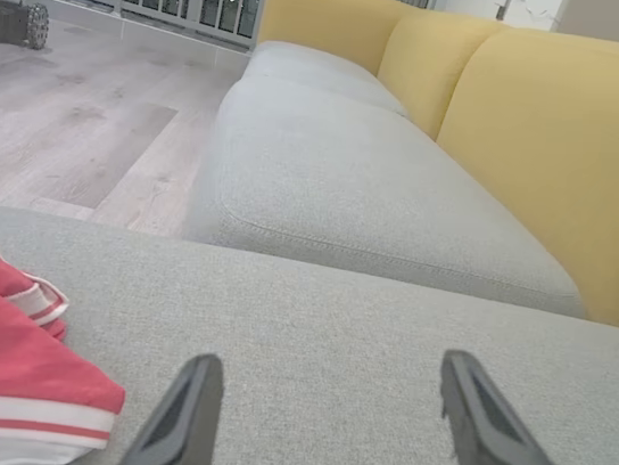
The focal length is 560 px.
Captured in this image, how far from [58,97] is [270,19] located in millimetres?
1180

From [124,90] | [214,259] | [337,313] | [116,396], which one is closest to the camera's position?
[116,396]

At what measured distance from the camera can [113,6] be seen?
395.1 centimetres

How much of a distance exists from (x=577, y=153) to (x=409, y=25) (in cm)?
175.7

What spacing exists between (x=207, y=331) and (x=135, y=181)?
4.430 feet

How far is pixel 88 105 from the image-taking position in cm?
221.0

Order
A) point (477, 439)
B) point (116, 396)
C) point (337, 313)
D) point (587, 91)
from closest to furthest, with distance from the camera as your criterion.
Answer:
point (477, 439) < point (116, 396) < point (337, 313) < point (587, 91)

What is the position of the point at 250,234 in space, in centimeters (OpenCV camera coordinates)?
(-6.9, 0.4, 67.6)

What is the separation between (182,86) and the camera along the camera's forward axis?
3.038 m

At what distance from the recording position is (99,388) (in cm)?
24.4

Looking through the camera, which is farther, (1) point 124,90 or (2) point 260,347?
(1) point 124,90

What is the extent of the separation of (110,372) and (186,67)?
11.348ft

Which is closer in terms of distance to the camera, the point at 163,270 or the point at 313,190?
the point at 163,270

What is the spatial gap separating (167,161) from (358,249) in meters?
1.312

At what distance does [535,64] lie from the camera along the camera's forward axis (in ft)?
4.167

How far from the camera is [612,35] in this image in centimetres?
156.8

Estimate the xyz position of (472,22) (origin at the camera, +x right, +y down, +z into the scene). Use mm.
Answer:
(545, -691, 1954)

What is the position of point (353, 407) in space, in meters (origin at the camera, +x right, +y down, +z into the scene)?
(0.026, 0.103, 0.316)

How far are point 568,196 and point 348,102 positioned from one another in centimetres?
70.6

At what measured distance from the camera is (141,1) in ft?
12.947

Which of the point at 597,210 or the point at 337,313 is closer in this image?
the point at 337,313

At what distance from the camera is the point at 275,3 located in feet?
9.566

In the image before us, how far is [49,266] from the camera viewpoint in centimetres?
39.0
